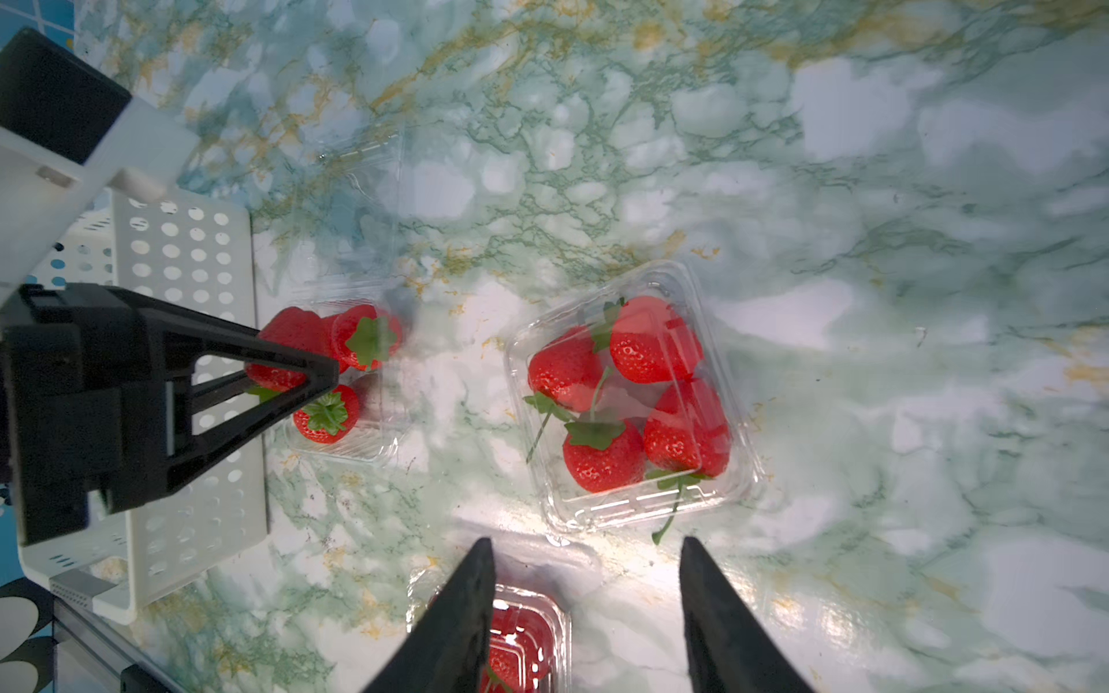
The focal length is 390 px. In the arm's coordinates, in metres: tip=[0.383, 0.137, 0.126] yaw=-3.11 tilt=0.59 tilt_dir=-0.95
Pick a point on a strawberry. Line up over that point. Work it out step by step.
Strawberry: pixel (656, 350)
Where the gripper would land: (645, 461)
Offset right in the image ≈ 0.006 m
Offset up in the image ≈ 0.048 m
Image right, in the arm's axes = (cos(yaw), sin(yaw)) = (cos(-3.11), sin(-3.11)) = (-1.000, -0.032)
Image up, in the arm's axes = (-sin(yaw), cos(yaw)) = (0.032, -1.000)
Move = offset right × image right + offset up × image up = 0.006 × (-1.000, -0.032) + 0.048 × (0.032, -1.000) = (-0.004, -0.048) m
New position = tip + move = (0.383, 0.137) + (-0.004, -0.048) = (0.379, 0.089) m
Length of the move = √((-0.004)² + (-0.048)²) = 0.048 m
Lined up before the move (within 0.02 m)? 0.048 ≥ 0.02, so no
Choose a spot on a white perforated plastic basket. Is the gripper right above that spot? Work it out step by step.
White perforated plastic basket: pixel (171, 249)
Where the gripper would land: (645, 461)
Offset right in the image ≈ -0.332 m
Offset up in the image ≈ 0.114 m
Image right, in the arm's axes = (cos(yaw), sin(yaw)) = (cos(-3.11), sin(-3.11)) = (-1.000, -0.032)
Image up, in the arm's axes = (-sin(yaw), cos(yaw)) = (0.032, -1.000)
Move = offset right × image right + offset up × image up = -0.332 × (-1.000, -0.032) + 0.114 × (0.032, -1.000) = (0.336, -0.103) m
New position = tip + move = (0.383, 0.137) + (0.336, -0.103) = (0.719, 0.034) m
Length of the move = √(0.336² + (-0.103)²) = 0.351 m
Lined up (within 0.02 m)? 0.351 ≥ 0.02, so no
